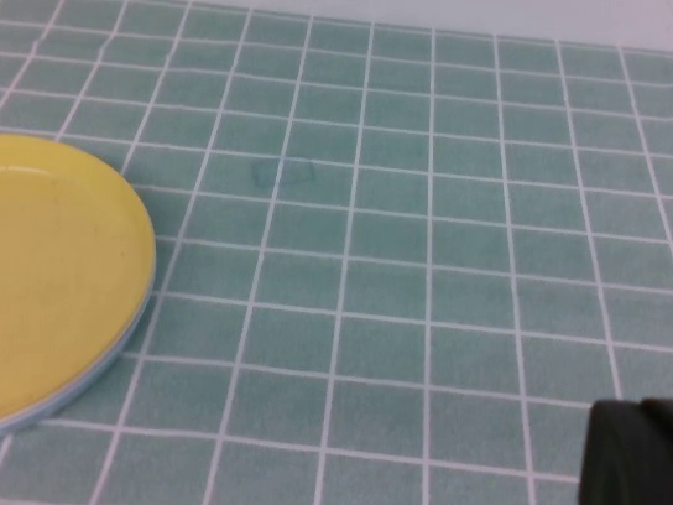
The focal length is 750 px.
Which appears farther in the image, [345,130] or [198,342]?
[345,130]

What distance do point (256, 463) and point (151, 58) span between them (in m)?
0.32

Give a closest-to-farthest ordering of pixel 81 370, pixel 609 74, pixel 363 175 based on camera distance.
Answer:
pixel 81 370, pixel 363 175, pixel 609 74

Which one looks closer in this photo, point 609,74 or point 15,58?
point 15,58

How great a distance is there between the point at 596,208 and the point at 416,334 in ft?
0.52

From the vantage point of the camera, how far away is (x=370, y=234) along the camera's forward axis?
1.436 feet

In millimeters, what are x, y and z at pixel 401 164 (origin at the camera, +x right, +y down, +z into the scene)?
(42, -57, 481)

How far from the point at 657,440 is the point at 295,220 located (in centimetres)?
35.3

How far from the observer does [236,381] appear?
1.206 ft

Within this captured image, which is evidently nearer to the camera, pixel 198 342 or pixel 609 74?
pixel 198 342

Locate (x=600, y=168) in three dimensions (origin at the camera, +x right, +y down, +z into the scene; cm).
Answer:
(17.3, -5.5, 49.3)

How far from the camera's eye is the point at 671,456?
93 millimetres

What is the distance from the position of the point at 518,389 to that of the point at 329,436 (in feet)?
0.33

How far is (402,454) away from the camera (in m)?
0.35

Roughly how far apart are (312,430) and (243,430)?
0.106ft

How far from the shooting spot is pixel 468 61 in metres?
0.56

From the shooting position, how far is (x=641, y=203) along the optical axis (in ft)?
1.55

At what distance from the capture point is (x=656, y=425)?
10.2 centimetres

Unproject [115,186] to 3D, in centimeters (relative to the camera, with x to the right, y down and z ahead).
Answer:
(-12.7, -3.8, 43.0)

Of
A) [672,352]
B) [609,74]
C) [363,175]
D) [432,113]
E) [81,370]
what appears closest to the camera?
[81,370]

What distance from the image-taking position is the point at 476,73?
55.0 centimetres

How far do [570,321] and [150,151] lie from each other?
0.891 feet

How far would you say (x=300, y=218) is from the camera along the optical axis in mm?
442
